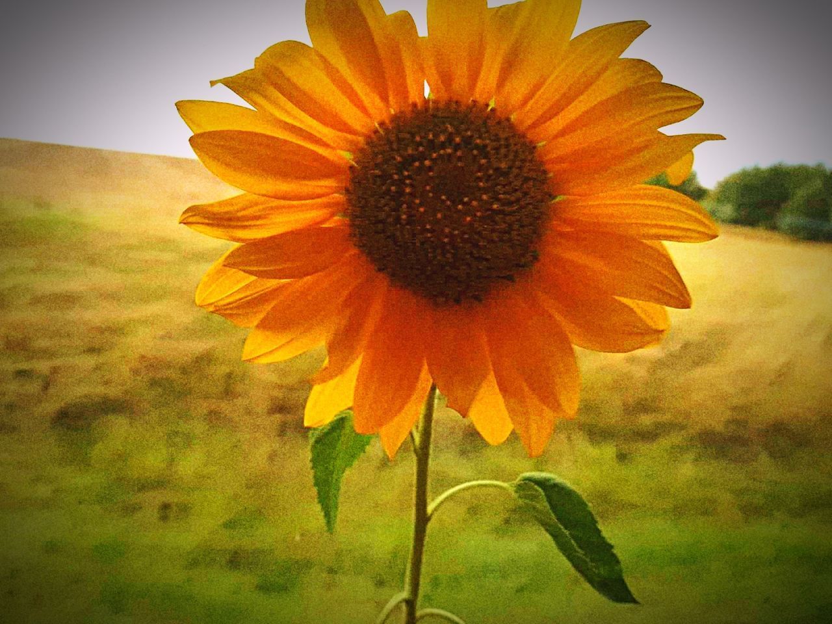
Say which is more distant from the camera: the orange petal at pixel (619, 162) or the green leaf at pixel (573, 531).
The green leaf is the more distant one.

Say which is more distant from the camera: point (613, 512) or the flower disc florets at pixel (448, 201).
Point (613, 512) is the more distant one.

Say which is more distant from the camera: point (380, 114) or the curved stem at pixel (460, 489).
The curved stem at pixel (460, 489) is the more distant one.

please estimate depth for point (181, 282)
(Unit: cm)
Point (181, 282) sits about 36.3 cm away.

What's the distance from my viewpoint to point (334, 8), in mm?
It's 203 mm away.

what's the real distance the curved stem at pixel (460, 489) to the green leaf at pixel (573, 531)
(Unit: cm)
Approximately 4.2 cm.

